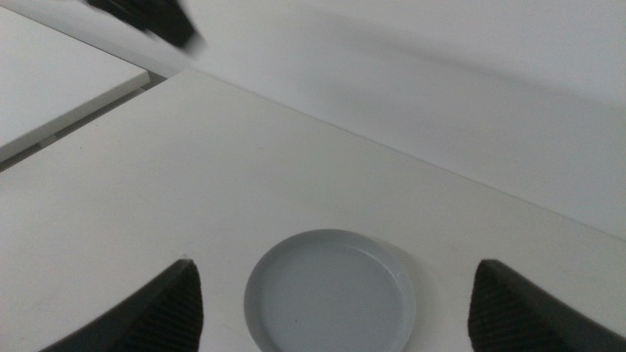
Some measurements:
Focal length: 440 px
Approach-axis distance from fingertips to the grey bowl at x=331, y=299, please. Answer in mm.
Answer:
327 mm
